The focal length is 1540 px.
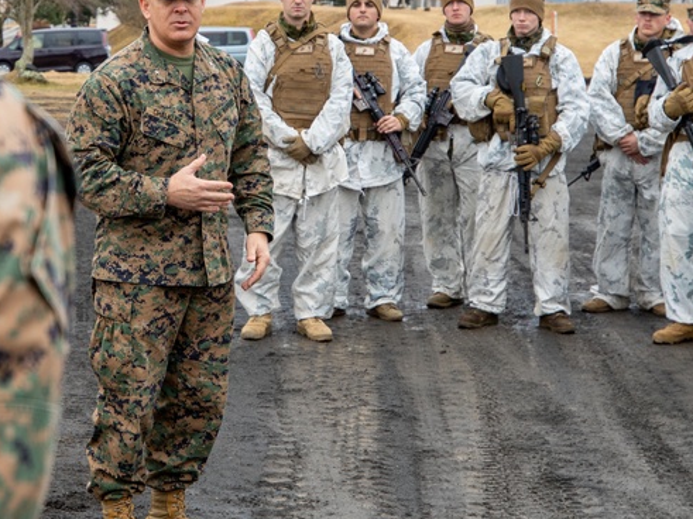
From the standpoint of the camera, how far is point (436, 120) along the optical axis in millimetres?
11425

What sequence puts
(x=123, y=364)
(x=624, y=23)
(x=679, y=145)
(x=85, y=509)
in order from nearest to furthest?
(x=123, y=364) → (x=85, y=509) → (x=679, y=145) → (x=624, y=23)

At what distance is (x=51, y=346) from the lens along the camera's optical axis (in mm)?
1960

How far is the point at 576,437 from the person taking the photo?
7765 mm

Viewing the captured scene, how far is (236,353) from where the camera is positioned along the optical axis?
997cm

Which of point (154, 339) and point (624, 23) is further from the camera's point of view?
point (624, 23)

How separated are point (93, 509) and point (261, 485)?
784 mm

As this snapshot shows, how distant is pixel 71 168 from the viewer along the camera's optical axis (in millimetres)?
2173

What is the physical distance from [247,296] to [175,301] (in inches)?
203

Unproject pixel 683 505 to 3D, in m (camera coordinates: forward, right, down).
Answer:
(6.58, 1.46, 1.06)

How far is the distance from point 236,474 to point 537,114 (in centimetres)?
486

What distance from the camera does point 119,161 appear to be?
5658 mm

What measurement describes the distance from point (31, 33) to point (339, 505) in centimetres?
3707

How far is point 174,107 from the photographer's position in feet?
18.4

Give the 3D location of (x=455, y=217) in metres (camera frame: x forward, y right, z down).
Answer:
(11.86, 0.84, -0.32)

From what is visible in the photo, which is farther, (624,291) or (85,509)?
(624,291)

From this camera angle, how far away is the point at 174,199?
5420mm

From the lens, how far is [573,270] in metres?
13.3

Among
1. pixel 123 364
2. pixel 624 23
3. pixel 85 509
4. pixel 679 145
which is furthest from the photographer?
pixel 624 23

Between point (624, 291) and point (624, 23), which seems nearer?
point (624, 291)

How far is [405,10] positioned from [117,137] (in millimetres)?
46976

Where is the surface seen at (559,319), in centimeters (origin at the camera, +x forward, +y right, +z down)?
(1079, 150, 42)

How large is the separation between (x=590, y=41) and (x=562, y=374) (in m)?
34.6
